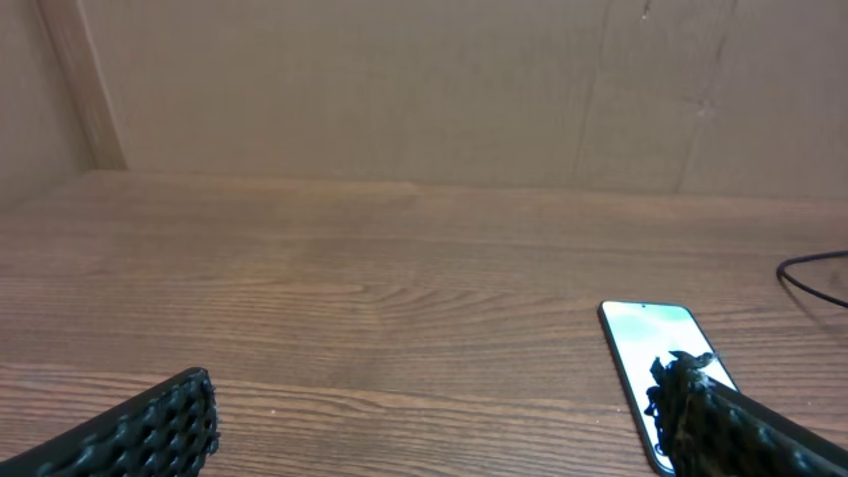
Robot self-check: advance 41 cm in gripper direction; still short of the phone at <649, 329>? no
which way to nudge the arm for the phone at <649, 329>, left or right right
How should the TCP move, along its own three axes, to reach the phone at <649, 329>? 18.2 cm to the right, 14.6 cm down and 21.0 cm forward
